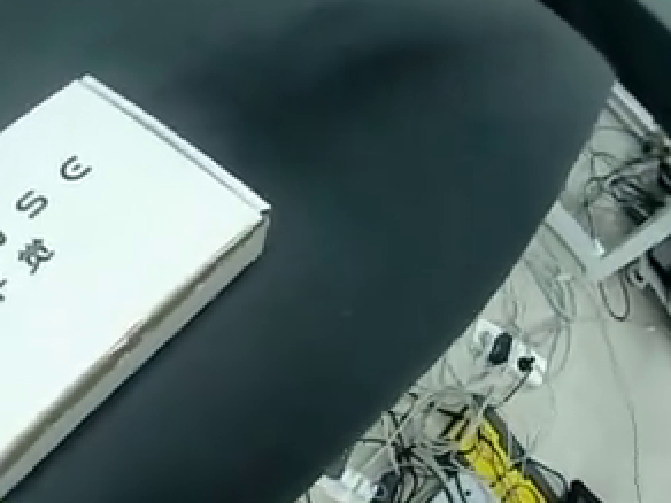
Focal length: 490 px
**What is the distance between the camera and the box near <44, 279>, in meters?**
Roughly 0.178 meters.

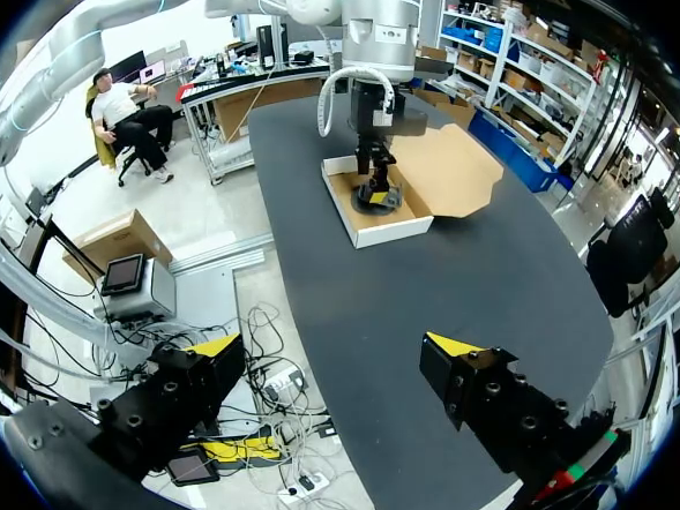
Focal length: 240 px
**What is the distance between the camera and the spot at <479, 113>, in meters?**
Roughly 2.126 meters.

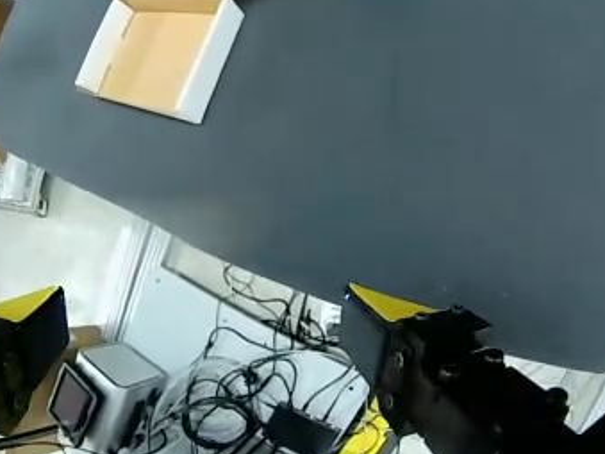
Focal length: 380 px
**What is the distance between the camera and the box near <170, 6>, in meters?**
Roughly 0.393 meters.

